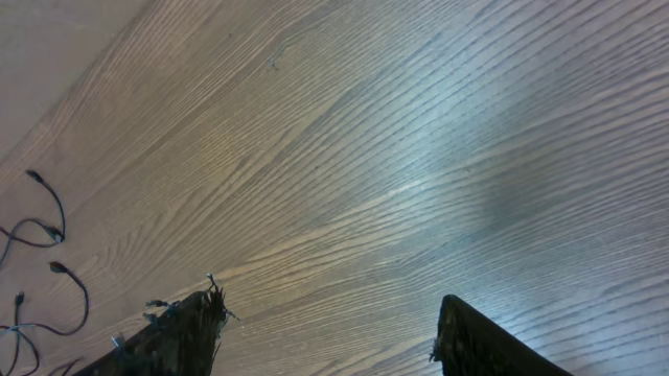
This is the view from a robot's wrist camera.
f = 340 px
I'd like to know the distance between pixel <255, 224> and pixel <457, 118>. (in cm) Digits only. 27.7
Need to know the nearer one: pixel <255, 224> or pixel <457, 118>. pixel <457, 118>
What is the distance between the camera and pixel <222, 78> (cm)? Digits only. 43.5
